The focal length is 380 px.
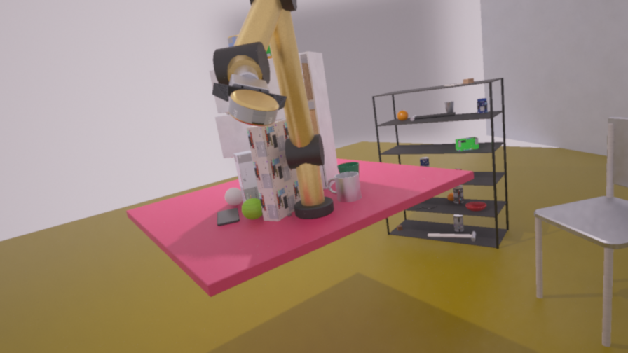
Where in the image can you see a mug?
(346,186)

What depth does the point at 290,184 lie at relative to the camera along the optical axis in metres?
1.219

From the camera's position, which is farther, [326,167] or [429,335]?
[429,335]

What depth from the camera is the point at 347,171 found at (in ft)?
4.402

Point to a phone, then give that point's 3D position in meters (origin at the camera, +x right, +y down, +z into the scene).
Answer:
(228,216), at (-0.285, 0.134, 1.256)

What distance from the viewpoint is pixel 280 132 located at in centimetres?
117.3

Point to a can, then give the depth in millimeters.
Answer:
[253, 108], 625 millimeters

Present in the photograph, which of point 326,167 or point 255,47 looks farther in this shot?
point 326,167

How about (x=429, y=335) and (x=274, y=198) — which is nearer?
(x=274, y=198)

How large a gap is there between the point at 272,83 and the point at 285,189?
38.7cm

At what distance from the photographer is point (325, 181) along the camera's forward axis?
144.8cm

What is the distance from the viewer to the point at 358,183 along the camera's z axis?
1.244 m

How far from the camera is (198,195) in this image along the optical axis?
1665 millimetres

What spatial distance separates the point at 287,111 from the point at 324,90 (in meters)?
0.466

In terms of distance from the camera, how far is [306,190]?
1.137m

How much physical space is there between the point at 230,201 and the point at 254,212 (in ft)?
0.753

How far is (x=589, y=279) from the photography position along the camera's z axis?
199.8cm

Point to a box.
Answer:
(273,170)

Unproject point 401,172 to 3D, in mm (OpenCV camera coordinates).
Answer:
(351, -15, 1510)

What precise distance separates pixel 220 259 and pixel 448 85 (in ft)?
6.794

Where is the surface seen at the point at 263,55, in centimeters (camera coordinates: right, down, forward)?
(-11.4, -27.5, 86.2)
